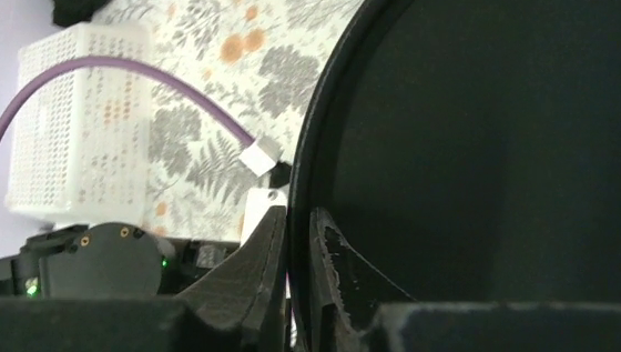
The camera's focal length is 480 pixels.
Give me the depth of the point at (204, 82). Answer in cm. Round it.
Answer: Somewhere near 66cm.
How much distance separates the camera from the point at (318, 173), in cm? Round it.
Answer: That's 15cm.
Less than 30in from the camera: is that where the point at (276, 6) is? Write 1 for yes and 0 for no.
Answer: 1
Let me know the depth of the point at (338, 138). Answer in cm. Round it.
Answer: About 15cm from the camera.
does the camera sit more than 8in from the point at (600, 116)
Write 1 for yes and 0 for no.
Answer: 0
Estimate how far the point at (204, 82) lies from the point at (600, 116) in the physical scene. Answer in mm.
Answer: 576mm or so.
